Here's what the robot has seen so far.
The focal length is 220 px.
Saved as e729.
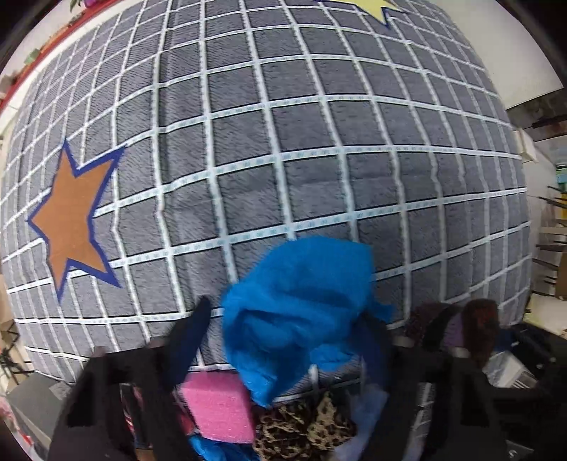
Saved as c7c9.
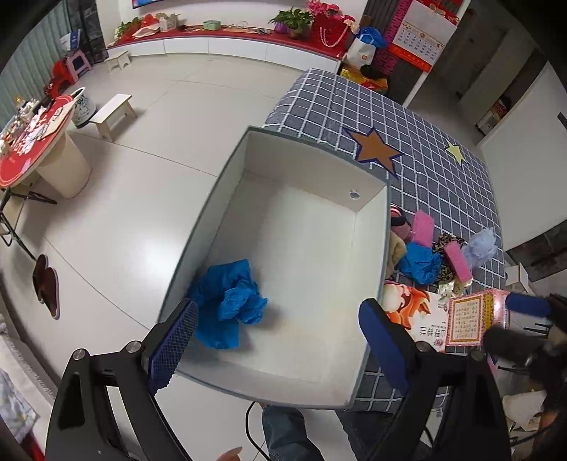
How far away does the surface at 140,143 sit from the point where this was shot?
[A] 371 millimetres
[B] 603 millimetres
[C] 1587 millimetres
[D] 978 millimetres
D
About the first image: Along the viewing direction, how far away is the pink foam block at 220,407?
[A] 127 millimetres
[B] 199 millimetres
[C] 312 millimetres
A
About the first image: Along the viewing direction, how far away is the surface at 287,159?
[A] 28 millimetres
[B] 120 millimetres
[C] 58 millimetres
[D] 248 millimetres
B
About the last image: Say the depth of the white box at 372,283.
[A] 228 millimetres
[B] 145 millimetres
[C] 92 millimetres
A
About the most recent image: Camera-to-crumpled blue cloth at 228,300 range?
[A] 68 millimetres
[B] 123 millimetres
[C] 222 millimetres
C
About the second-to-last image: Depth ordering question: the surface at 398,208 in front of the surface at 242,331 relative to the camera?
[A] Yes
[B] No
B
